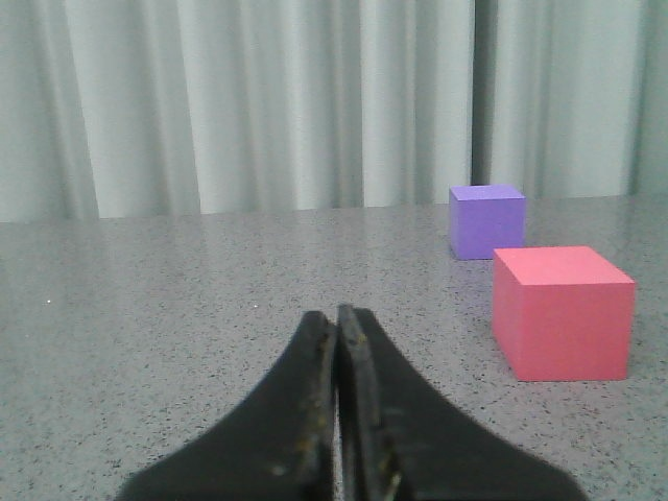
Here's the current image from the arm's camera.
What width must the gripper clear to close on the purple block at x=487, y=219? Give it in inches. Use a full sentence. The purple block at x=487, y=219 is roughly 2.7 in across.
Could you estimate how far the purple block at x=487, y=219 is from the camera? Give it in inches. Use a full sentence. From the lens, the purple block at x=487, y=219 is about 18.8 in away.
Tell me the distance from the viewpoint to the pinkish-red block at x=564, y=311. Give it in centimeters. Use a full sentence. Looking through the camera, the pinkish-red block at x=564, y=311 is about 28.4 cm away.
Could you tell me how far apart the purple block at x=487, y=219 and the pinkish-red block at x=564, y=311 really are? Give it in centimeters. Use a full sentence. In the real scene, the purple block at x=487, y=219 and the pinkish-red block at x=564, y=311 are separated by 20.1 cm, point to point.
